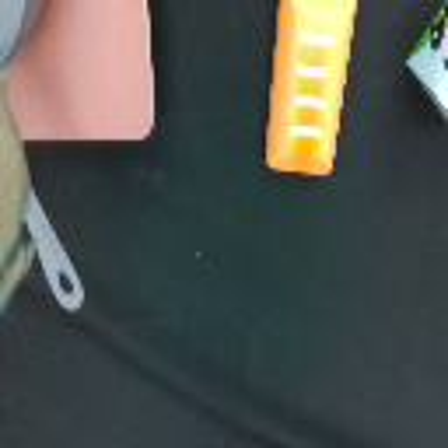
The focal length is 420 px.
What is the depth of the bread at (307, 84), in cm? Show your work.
Real size ≈ 4.4 cm
Edge pixels: (274, 82), (341, 88)
Size in the image = sqrt((341 - 274)^2 + (88 - 82)^2) = 67 px
Depth = focal length * real size / size in the image = 420 * 4.4 / 67 = 27.6 cm
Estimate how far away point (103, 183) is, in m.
0.33
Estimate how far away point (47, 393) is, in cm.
38.7
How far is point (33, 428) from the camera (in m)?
0.40
